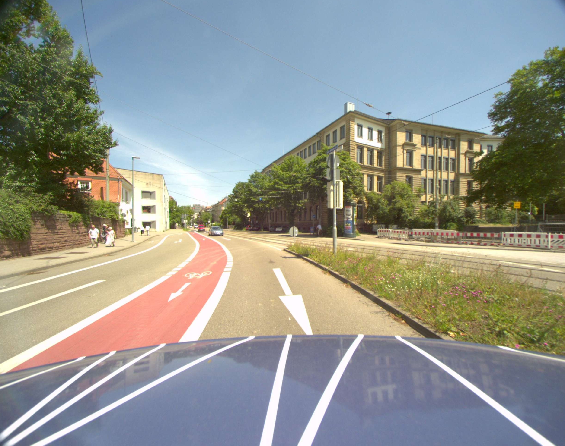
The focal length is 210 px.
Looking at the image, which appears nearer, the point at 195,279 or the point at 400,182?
the point at 195,279

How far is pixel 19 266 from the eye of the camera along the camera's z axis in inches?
375

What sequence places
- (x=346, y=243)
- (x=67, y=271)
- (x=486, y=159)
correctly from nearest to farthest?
(x=67, y=271) → (x=346, y=243) → (x=486, y=159)

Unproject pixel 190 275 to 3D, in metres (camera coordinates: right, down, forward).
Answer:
(-3.23, 1.86, 7.52)

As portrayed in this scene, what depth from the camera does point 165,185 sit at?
194 feet

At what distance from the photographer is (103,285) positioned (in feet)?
21.6

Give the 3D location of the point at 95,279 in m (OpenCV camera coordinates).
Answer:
(-6.35, 1.95, 7.38)

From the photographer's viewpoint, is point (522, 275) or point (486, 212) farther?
point (486, 212)

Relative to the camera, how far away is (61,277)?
26.1 feet

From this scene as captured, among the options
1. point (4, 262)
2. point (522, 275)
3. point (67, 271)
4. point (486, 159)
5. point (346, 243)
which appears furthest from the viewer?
point (486, 159)

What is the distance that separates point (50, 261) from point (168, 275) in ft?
26.9

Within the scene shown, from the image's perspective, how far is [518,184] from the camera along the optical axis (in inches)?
848

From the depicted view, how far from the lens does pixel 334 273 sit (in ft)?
20.5

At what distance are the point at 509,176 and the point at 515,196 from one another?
2358 mm

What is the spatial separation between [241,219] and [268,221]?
15790 millimetres

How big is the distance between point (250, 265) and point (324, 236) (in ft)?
69.7

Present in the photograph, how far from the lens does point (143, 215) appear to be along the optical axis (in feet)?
162

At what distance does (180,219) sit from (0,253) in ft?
248

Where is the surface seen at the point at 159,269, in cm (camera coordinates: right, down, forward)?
(-505, 192, 883)

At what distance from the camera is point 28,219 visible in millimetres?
11111

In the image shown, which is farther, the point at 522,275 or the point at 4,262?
the point at 4,262

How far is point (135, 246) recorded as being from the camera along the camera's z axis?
18838 mm

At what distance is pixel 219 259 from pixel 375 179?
109 ft
